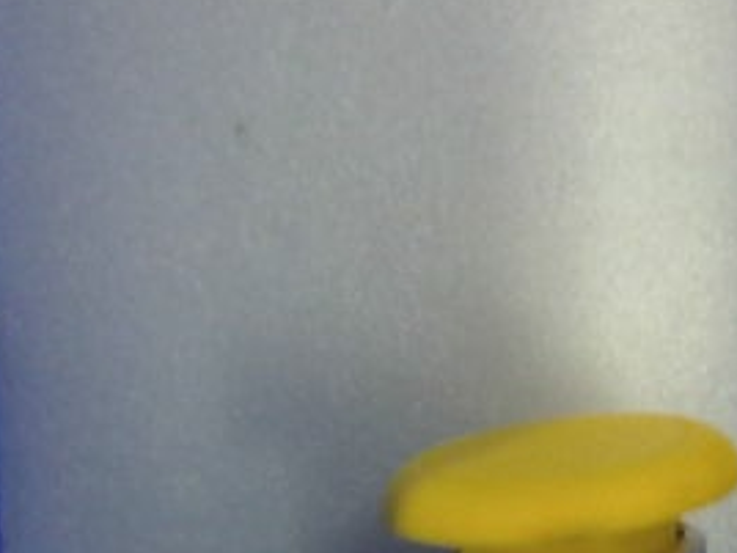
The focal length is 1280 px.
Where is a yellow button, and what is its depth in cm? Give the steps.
Location: (573, 502)
Edges: (389, 518), (734, 487)
Apparent size = sqrt((734 - 389)^2 + (518 - 487)^2) = 346 px
Real size: about 3.7 cm
Distance from the camera = focal length * real size / apparent size = 1280 * 3.7 / 346 = 13.7 cm
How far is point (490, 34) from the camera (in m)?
0.153
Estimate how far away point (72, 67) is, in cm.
15.1
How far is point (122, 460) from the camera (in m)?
0.158
